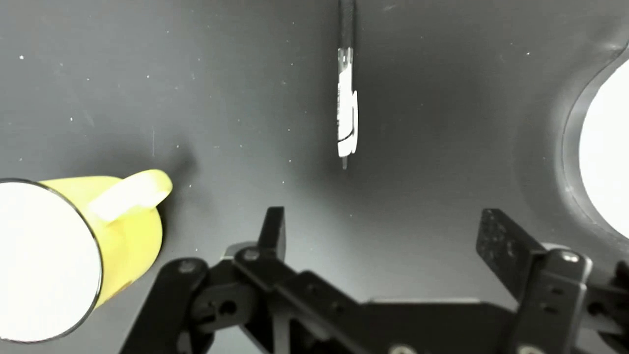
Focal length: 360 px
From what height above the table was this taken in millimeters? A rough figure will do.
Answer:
273 mm
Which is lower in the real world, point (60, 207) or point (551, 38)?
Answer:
point (551, 38)
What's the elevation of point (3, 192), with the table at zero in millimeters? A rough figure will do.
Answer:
83 mm
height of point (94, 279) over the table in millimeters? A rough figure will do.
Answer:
86 mm
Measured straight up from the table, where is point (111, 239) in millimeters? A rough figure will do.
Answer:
76 mm
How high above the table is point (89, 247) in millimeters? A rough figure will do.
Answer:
88 mm
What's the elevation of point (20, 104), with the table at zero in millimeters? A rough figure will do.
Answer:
0 mm
